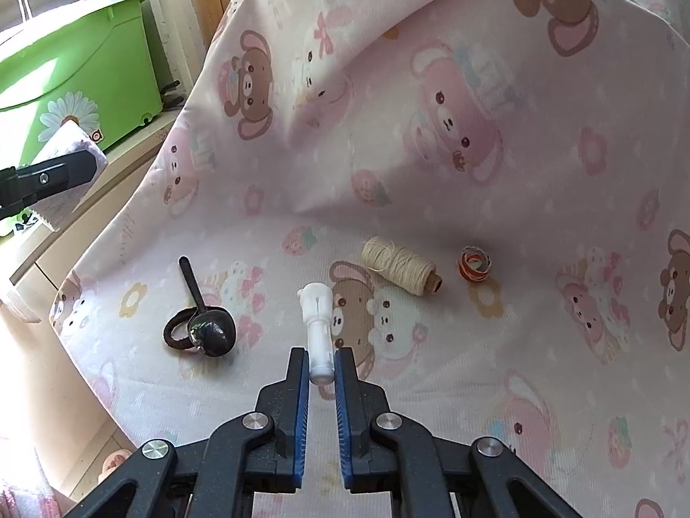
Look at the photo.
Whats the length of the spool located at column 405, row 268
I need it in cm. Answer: About 5.5 centimeters.
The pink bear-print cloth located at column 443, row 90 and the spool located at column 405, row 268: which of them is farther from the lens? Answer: The spool.
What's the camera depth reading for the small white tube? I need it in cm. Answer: About 14.4 centimeters.
